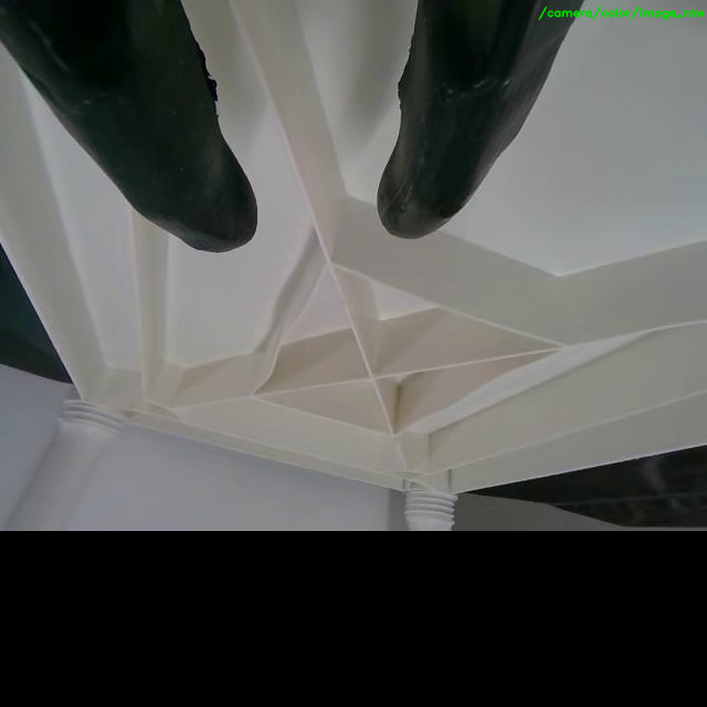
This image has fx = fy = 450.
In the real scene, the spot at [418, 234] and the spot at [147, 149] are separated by 5.1 cm, point to point.
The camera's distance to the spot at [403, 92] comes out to 7.7 cm.
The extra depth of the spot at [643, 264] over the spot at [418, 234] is 7.0 cm.
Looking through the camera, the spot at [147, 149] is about 6.3 cm away.
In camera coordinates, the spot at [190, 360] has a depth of 30.5 cm.
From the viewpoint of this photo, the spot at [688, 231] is 14.9 cm away.
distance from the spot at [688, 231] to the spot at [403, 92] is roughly 12.7 cm
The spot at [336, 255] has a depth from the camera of 14.7 cm.
